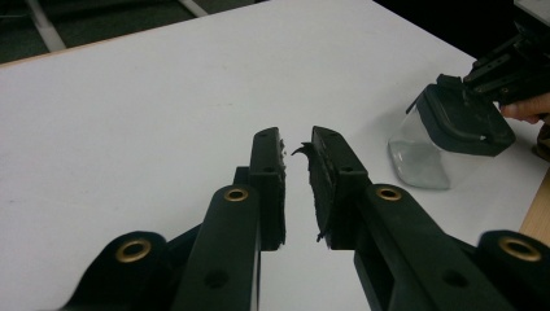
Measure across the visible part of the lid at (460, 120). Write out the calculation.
Actual span ≈ 8.6 cm
Endpoints: (427, 87), (495, 154)
Apparent span = √((495 - 427)² + (154 - 87)²) = 95 px
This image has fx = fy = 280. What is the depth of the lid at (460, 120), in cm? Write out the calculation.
Depth = focal length × actual span / apparent span = 280 × 8.6 / 95 = 25.3 cm
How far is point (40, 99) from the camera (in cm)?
28.8
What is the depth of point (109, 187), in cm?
24.5
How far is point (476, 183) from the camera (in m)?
0.337
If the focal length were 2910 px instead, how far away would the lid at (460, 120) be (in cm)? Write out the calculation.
Depth = focal length × actual span / apparent span = 2910 × 8.6 / 95 = 263.4 cm
